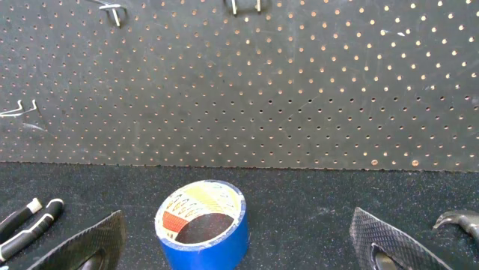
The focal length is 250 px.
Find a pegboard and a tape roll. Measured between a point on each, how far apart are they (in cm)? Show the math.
Pegboard: at (325, 83), depth ≈ 30.2 cm
Tape roll: at (200, 220), depth ≈ 29.0 cm
Gap across the image ≈ 22.4 cm
Depth gap = 30.2 - 29.0 = 1.2 cm
Total distance = √(gap across the image² + depth gap²) = √(22.4² + 1.2²) = 22.4 cm
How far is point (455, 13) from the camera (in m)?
0.251
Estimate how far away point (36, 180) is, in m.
0.396
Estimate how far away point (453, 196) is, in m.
0.290
